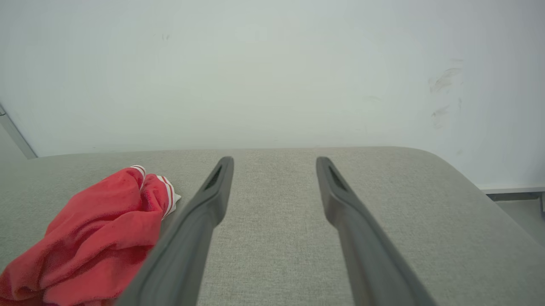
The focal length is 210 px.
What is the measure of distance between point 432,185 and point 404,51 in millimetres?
359

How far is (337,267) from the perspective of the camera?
23.6 centimetres

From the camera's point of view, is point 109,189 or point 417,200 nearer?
point 109,189

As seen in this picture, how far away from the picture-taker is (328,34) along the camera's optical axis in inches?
19.92

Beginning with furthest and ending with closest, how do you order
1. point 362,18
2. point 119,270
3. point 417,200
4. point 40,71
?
point 40,71, point 362,18, point 417,200, point 119,270

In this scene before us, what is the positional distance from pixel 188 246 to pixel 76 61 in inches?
30.83

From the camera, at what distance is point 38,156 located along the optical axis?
74.0cm

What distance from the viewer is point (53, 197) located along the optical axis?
0.364 meters

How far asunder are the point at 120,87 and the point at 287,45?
0.494m

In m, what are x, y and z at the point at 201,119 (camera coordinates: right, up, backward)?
(-0.213, 0.095, -0.629)

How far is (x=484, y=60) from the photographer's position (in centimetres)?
52.0

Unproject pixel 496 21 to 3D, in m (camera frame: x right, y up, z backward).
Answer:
(0.561, 0.323, -0.476)

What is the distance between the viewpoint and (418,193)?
33.4 cm

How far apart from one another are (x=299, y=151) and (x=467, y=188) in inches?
12.39

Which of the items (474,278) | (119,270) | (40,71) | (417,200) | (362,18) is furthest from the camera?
(40,71)

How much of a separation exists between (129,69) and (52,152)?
49.6 cm

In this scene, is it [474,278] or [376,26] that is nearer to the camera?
[474,278]

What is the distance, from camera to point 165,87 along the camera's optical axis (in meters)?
0.588

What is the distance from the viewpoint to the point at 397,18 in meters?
0.484

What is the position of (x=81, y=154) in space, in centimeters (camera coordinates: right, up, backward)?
(-50.3, -1.0, -53.3)

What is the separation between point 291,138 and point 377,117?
25.8 cm

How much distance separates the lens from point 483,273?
8.80 inches

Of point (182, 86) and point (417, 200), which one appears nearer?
point (417, 200)
